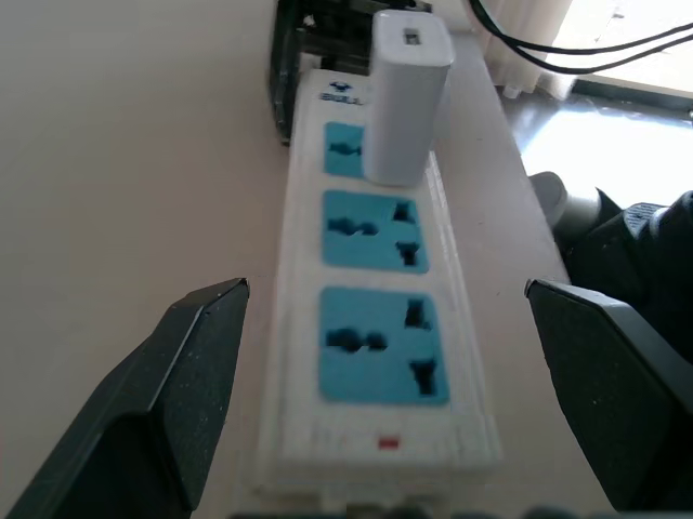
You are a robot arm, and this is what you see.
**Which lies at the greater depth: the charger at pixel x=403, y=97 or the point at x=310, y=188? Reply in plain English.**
Looks like the point at x=310, y=188.

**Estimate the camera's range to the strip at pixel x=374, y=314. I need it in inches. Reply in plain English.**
It's 4.8 inches away.

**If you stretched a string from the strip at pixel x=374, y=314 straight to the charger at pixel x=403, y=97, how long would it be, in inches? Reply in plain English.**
Straight line: 2.7 inches.

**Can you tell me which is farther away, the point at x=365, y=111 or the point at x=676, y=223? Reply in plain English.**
The point at x=676, y=223, it's more distant.

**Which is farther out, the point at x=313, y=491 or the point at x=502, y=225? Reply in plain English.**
The point at x=502, y=225 is further.

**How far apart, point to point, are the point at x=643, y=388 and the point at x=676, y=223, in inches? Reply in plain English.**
The distance is about 11.3 inches.

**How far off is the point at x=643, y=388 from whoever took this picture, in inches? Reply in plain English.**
2.5 inches from the camera.

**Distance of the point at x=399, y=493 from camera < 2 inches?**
No.

